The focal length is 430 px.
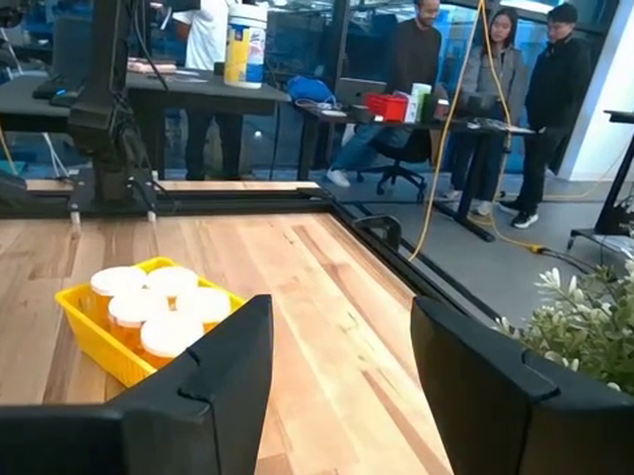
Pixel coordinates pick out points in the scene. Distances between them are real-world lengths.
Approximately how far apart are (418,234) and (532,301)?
92.4cm

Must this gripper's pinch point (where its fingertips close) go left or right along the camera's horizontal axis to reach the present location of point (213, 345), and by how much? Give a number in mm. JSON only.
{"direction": "left", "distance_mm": 27}

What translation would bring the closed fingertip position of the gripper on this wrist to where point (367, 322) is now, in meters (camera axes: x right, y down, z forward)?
(0.049, 0.077, 0.376)

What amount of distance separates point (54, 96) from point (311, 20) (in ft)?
8.25

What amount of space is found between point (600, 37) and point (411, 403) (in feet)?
15.40

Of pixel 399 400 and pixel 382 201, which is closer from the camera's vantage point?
pixel 399 400

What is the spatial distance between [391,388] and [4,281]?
0.43m

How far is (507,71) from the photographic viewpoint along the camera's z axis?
317.8cm

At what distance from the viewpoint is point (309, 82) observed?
2.91m

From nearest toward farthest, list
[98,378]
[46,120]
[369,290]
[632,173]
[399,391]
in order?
[98,378] → [399,391] → [369,290] → [46,120] → [632,173]

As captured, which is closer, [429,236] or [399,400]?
[399,400]

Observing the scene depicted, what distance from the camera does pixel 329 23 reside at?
321.7cm

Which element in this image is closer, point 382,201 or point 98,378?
point 98,378

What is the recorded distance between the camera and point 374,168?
3498 mm

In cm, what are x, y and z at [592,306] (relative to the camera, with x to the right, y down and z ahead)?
(11.5, 2.9, 18.0)

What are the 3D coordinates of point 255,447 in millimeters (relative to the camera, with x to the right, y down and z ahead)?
(-12, 43, 86)

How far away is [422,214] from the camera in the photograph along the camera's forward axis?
349.3cm

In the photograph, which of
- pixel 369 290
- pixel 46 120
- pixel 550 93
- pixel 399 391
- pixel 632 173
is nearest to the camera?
pixel 399 391

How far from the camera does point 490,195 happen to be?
11.279ft

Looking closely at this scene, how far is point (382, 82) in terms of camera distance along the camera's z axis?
290.7 centimetres

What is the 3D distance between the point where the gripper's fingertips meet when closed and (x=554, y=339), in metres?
0.12

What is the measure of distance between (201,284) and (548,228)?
3661 mm

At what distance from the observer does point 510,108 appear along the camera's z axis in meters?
3.21

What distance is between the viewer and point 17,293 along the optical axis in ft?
1.46

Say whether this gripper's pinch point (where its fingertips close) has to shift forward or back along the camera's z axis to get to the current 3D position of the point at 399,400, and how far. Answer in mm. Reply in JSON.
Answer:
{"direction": "forward", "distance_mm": 272}

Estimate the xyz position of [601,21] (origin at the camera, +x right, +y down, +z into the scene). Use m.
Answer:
(2.518, -1.913, 3.824)

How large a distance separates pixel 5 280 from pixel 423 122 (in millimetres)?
2696
